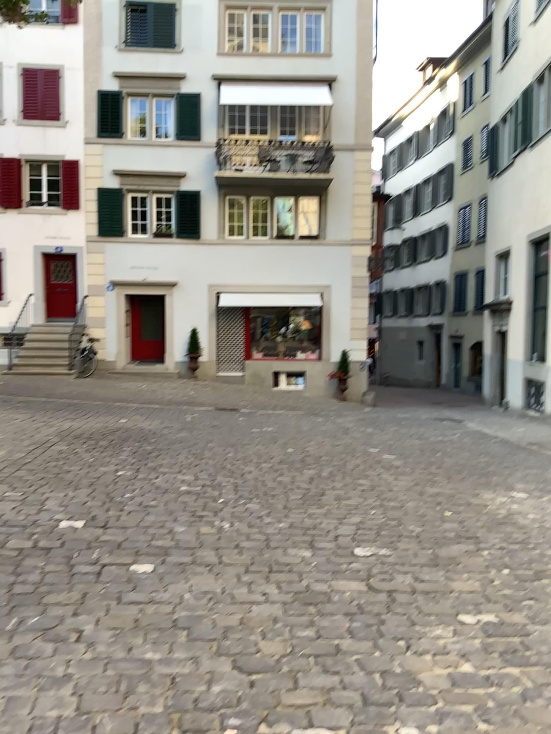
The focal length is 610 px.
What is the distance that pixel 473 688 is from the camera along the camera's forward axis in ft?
7.71

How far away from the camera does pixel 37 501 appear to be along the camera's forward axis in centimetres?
442

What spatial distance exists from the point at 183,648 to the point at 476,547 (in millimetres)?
2193

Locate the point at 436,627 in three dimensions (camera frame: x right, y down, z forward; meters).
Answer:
(0.75, 1.25, 2.84)

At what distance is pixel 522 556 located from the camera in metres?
3.80

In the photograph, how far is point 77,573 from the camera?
10.6 ft

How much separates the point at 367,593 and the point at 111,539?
162 cm

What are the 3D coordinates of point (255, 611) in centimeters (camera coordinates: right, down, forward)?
(-9, 121, 293)

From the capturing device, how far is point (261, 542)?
394 cm

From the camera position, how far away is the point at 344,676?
2.40m

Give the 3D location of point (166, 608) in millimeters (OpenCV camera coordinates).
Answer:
(-509, 1174, 2881)

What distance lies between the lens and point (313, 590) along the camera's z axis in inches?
126

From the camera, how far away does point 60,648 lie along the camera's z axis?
2.45m

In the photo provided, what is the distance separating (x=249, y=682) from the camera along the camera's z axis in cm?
233
